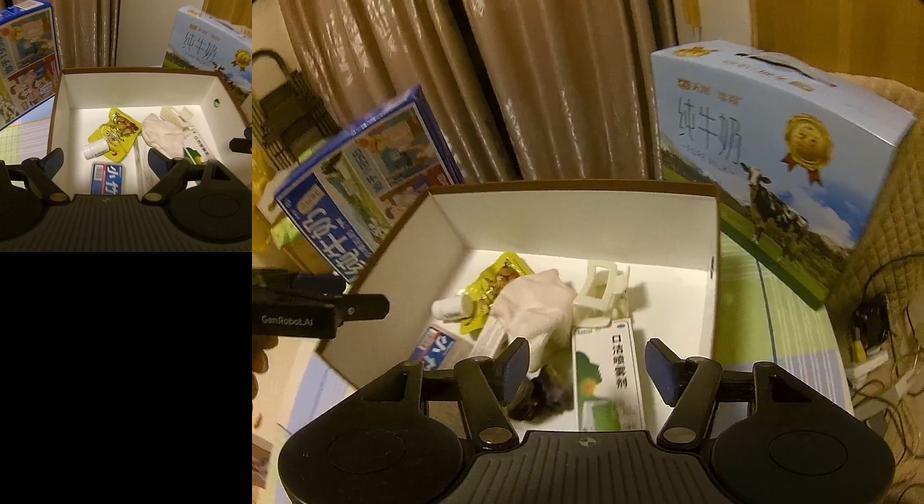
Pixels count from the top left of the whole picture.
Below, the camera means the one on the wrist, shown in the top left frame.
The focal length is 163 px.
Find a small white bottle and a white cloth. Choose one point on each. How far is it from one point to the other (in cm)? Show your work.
Small white bottle: pixel (96, 148), depth: about 28.9 cm
White cloth: pixel (162, 134), depth: about 27.6 cm
Gap in the image plane: about 12.1 cm
Depth gap = 28.9 - 27.6 = 1.3 cm
Distance = sqrt(gap in the image plane^2 + depth gap^2) = sqrt(12.1^2 + 1.3^2) = 12.2 cm
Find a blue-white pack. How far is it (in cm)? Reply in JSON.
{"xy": [106, 179], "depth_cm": 24.6}
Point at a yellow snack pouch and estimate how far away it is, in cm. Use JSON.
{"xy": [116, 134], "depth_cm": 31.3}
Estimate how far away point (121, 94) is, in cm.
33.9
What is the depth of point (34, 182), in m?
0.070
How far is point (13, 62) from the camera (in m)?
0.252
